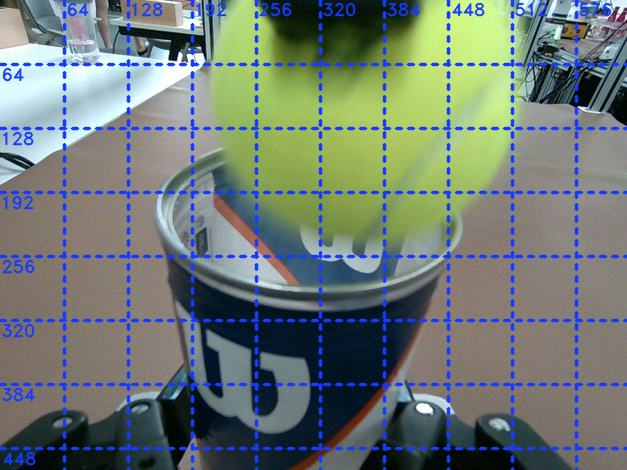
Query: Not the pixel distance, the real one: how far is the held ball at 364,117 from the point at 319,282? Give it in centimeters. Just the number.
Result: 7.5
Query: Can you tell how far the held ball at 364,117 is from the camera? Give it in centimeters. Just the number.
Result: 7.8
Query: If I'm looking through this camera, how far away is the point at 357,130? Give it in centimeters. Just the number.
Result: 7.9
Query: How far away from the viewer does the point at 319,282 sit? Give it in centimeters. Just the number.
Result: 14.0
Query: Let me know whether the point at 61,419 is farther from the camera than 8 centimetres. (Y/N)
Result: Y
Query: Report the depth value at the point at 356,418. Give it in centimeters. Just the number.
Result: 9.7
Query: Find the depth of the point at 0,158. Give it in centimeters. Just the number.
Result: 53.6
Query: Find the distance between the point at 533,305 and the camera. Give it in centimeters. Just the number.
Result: 37.7
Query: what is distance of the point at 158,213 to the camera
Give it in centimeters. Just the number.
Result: 9.0
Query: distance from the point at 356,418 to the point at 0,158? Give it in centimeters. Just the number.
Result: 65.6
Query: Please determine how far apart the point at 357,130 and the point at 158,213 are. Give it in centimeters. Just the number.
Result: 5.1
